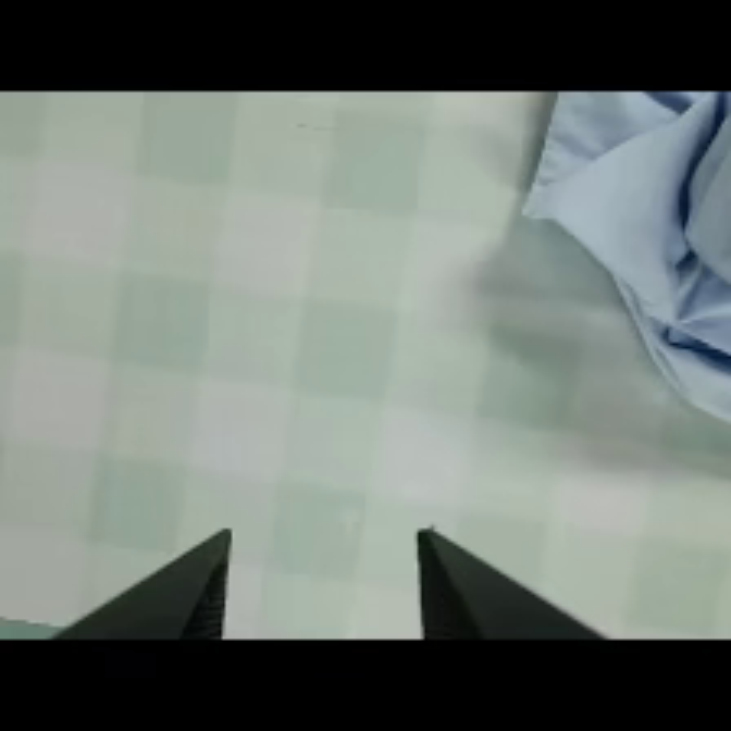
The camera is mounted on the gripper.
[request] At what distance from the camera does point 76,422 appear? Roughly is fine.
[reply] ~0.32 meters
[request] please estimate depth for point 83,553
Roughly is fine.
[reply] ~0.32 meters
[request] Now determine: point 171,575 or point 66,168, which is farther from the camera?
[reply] point 66,168
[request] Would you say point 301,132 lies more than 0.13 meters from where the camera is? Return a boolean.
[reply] true
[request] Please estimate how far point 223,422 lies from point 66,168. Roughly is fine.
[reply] ~0.12 meters
